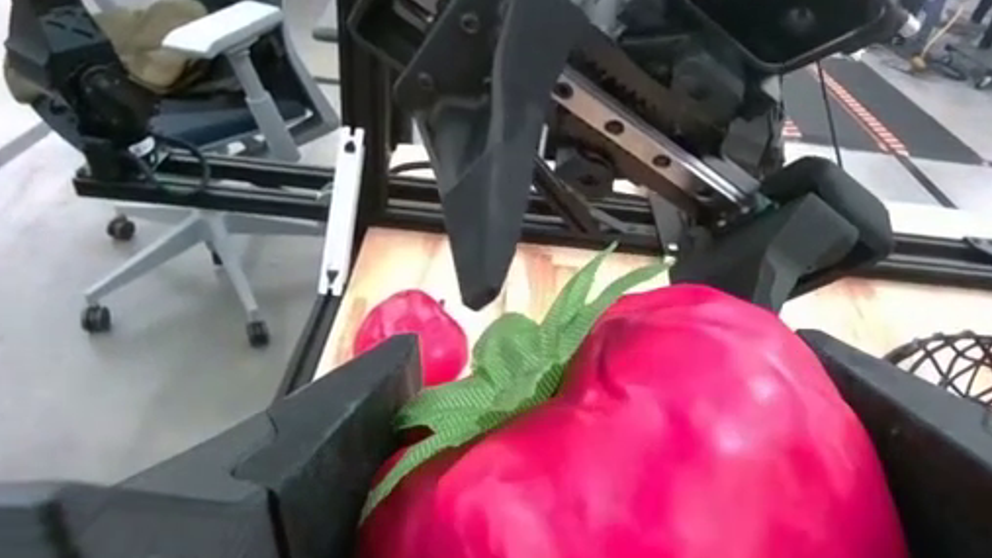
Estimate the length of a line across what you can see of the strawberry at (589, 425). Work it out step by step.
Actual size ≈ 6.0 cm
Edge pixels: (398, 425), (861, 425)
Apparent size = 861 - 398 = 463 px
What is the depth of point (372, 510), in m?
0.080
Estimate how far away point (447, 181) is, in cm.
17.0
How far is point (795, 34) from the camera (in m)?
0.182
